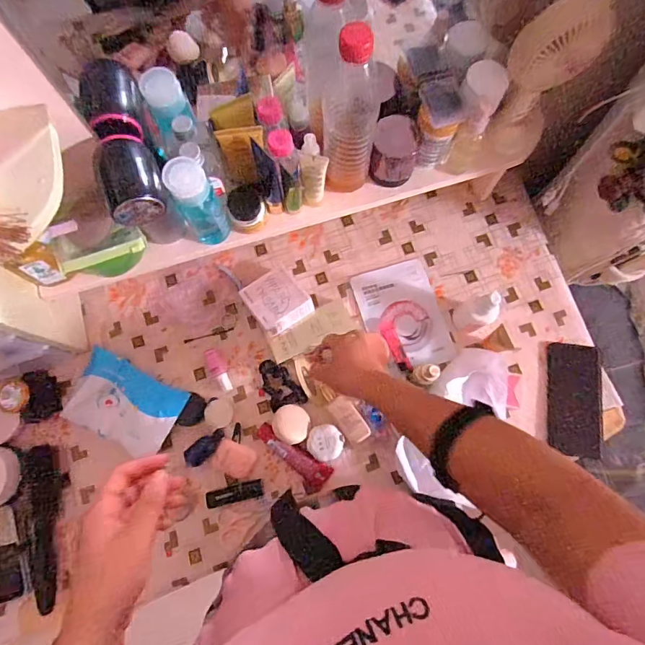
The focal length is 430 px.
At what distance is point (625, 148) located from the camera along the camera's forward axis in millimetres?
520

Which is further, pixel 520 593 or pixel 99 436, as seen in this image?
pixel 99 436

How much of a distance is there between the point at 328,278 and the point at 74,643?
51.3 cm

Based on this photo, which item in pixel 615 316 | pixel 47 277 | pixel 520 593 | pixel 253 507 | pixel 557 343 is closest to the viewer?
pixel 520 593

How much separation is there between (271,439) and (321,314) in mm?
194

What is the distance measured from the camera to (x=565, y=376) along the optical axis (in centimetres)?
64.6

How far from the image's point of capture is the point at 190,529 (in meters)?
0.593

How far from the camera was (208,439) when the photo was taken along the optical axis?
61.1 centimetres

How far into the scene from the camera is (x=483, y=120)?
0.514m

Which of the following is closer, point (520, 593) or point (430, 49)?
point (520, 593)

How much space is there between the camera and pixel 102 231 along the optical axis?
1.716 feet

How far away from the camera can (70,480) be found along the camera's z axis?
0.611 meters

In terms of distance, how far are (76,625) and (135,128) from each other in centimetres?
46.3

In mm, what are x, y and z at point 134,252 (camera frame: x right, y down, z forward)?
(-230, -85, 528)

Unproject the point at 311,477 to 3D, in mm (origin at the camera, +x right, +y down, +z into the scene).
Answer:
(-16, 219, 607)

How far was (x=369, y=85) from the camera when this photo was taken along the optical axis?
0.453 meters

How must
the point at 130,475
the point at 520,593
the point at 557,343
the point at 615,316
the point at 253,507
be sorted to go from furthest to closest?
1. the point at 615,316
2. the point at 557,343
3. the point at 253,507
4. the point at 130,475
5. the point at 520,593

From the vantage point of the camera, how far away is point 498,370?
0.615 meters

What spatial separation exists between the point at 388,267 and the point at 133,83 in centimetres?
41.6

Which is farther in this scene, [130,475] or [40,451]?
[40,451]

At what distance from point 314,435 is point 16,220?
413mm

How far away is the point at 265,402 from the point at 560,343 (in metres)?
0.457

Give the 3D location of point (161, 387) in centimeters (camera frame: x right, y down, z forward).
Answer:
(-23.3, 9.4, 62.3)
